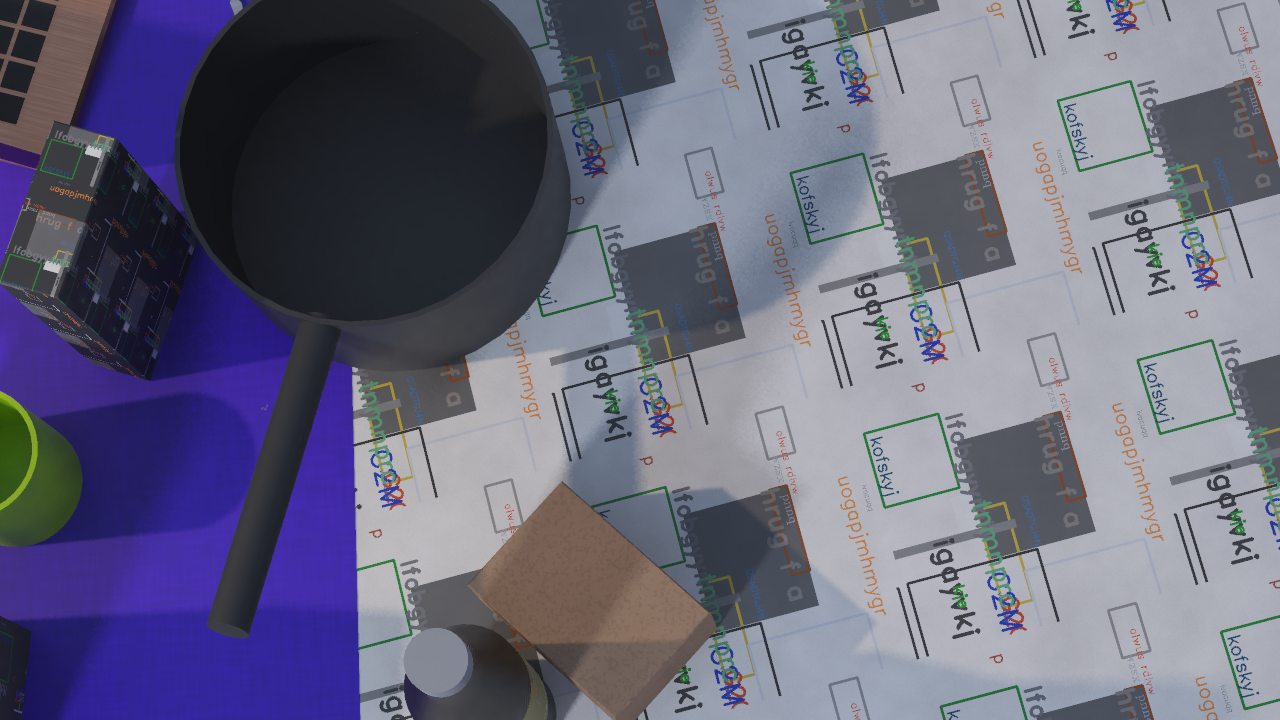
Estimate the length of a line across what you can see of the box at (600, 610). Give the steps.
Actual span ~ 11.2 cm
Edge pixels: (514, 533), (673, 676)
Span in the image = sqrt((673 - 514)**2 + (676 - 533)**2) = 214 px
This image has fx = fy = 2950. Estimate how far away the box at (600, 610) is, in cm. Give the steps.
Depth = focal length * actual span / span in the image = 2950 * 11.2 / 214 = 154.4 cm
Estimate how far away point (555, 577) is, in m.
1.531
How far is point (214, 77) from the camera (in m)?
1.575
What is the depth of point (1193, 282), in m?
1.600
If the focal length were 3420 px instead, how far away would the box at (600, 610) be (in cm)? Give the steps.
Depth = focal length * actual span / span in the image = 3420 * 11.2 / 214 = 179.0 cm
